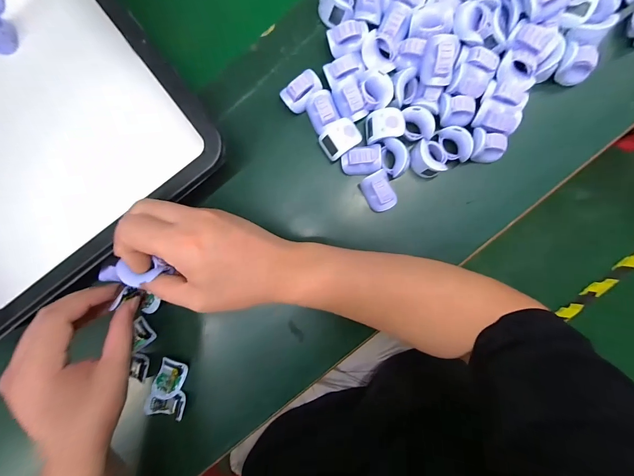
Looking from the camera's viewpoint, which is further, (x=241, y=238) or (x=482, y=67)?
(x=482, y=67)

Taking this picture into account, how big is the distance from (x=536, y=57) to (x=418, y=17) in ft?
0.40

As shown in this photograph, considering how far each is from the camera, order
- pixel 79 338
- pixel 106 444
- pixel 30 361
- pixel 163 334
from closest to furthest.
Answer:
pixel 30 361 → pixel 106 444 → pixel 79 338 → pixel 163 334

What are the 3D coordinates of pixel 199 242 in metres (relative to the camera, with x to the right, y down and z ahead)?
(-0.085, 0.003, 0.219)

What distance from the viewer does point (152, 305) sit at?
324 millimetres

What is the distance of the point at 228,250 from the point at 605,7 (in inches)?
16.85

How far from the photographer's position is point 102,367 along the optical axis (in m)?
0.26

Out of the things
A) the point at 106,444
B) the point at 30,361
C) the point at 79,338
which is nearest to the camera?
the point at 30,361

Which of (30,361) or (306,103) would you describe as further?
(306,103)

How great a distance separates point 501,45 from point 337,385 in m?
0.47

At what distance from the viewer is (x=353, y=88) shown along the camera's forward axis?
0.30m

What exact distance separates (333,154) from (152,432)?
1.311 feet

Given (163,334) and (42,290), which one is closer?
(42,290)

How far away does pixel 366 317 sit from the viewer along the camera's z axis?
278 millimetres

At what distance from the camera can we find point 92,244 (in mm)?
271

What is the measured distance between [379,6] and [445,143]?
16.0 cm

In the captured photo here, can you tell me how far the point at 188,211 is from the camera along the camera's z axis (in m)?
0.23

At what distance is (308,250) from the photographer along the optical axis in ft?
0.87

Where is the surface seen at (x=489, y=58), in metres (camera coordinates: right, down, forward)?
(0.171, -0.178, 0.299)

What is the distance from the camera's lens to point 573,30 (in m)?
0.30

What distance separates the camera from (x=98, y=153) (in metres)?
0.46

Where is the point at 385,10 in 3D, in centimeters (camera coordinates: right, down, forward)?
(7.2, -23.9, 31.7)

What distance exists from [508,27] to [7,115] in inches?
21.98
